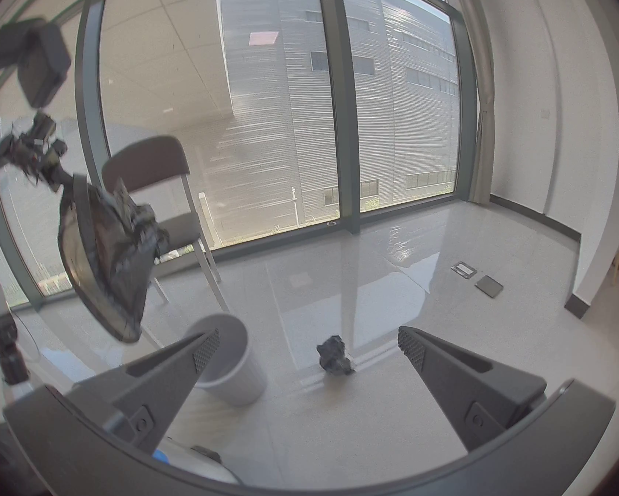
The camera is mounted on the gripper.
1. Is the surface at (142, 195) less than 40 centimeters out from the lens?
nope
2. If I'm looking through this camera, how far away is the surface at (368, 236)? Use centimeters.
approx. 127.8 centimeters
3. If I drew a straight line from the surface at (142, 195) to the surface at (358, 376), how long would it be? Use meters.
approx. 1.391 meters
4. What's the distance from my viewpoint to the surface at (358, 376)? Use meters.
approx. 0.543 meters
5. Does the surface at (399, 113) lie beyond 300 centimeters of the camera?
nope
